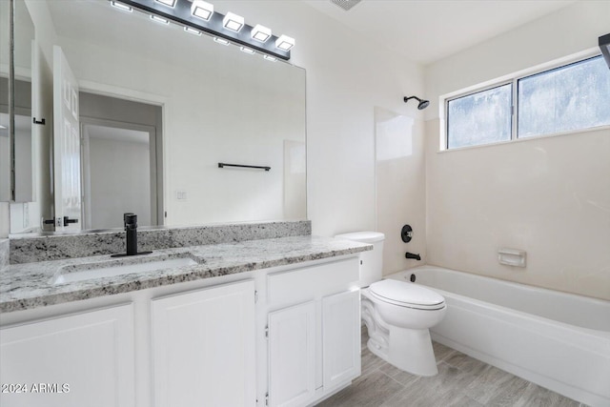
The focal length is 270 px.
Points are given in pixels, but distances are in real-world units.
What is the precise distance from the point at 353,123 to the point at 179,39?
1406 millimetres

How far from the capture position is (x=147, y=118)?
57.1 inches

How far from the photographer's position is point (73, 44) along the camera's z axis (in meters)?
1.29

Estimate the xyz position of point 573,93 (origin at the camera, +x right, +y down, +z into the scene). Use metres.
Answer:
(2.17, -0.89, 2.18)

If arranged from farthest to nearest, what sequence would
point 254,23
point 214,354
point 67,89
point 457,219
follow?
1. point 457,219
2. point 254,23
3. point 67,89
4. point 214,354

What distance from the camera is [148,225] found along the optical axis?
145cm

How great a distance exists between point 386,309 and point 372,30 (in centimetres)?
228

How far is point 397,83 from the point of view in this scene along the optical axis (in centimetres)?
273

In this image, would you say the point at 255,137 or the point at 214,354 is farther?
the point at 255,137

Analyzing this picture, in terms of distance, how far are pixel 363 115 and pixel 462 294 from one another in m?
1.98

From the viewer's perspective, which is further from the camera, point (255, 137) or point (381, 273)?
point (381, 273)

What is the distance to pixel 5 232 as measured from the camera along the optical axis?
1065mm

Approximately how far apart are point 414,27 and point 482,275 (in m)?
2.35

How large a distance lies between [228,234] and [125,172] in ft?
2.08

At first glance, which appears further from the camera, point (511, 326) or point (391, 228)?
point (391, 228)

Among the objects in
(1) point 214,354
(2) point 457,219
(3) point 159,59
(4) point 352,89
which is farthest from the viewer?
(2) point 457,219

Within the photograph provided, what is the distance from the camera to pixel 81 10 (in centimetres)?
131

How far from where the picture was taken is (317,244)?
1.57m

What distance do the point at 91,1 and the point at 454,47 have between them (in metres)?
2.90

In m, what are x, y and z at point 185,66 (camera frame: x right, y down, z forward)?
(-0.70, -0.80, 1.57)

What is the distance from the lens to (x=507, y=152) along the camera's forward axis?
7.98ft

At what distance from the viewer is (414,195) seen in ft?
9.57

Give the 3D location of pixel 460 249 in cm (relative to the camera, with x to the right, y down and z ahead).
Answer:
(160, 47, 275)
